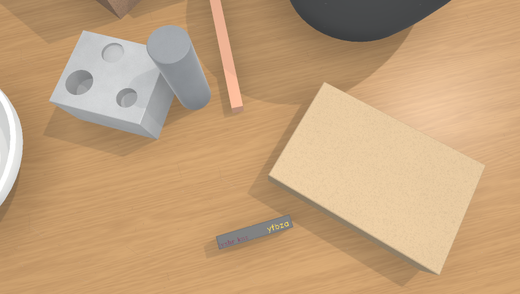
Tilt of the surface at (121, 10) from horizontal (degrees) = 90°
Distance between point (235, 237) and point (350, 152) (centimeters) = 11.9 centimetres
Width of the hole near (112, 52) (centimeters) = 2.0 centimetres
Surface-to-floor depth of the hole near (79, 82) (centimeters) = 1.6 centimetres
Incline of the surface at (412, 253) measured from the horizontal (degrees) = 0°
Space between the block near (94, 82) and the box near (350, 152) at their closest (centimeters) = 11.3 centimetres
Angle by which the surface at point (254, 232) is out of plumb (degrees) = 90°
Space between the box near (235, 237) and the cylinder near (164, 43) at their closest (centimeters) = 12.2 centimetres
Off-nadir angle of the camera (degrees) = 15°
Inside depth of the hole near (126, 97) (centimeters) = 0.9 centimetres
